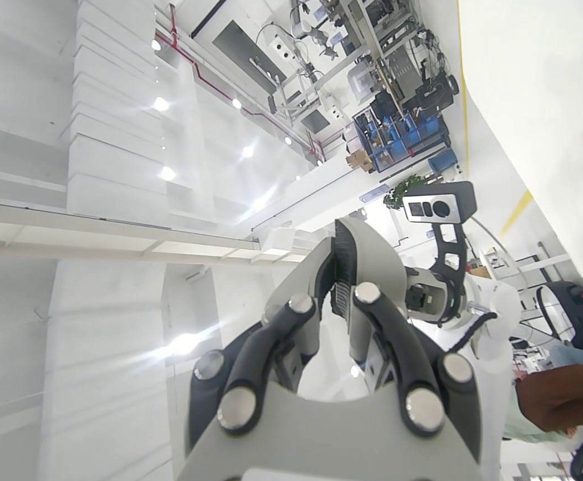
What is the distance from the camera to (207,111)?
585.6 cm

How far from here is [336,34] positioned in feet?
11.599

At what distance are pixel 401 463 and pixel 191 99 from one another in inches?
249.67

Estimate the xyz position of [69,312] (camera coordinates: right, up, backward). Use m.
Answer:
(-2.829, -0.927, -3.893)

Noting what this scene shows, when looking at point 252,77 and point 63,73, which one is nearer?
point 63,73

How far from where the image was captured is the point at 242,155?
6283 mm

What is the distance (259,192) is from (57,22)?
4094mm

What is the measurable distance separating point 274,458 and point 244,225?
617.6 centimetres

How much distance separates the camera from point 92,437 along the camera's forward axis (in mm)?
3693

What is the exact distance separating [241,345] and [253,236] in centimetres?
596.7

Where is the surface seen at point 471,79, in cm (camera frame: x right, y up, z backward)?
(35.3, 31.7, -42.0)

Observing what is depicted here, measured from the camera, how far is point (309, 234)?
6.868 m

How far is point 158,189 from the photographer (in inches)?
176.49

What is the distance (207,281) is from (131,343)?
1.431 metres

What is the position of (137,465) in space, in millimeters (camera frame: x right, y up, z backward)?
(-1991, -3012, -3862)

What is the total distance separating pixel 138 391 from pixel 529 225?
18.614 ft

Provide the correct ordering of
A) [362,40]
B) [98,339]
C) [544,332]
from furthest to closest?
[98,339]
[362,40]
[544,332]

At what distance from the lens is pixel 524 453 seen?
353.6 cm

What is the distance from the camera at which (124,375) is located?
403.6cm

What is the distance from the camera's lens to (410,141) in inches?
185.23

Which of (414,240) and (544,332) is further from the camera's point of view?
(414,240)

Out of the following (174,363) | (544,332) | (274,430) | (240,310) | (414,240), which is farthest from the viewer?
(414,240)

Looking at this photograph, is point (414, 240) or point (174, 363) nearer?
point (174, 363)
